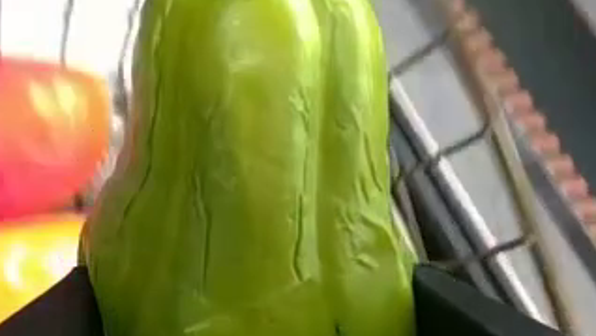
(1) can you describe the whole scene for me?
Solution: a big green pepper with wrinkled skin fills the middle of the view, with dark gripper parts on both sides near the bottom. to the left there's a shiny red thing and a yellow-orange one, both cut off by the edge. behind it all are metal wires and bars, and the background is blurry.
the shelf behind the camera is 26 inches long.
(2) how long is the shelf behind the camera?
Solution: 26 inches
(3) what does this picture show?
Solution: a close-up of a wrinkly green pepper in front of a wire rack, with shiny red and yellow-orange things off to the left.
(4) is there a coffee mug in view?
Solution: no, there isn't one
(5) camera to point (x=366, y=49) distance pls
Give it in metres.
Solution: 0.09 m.
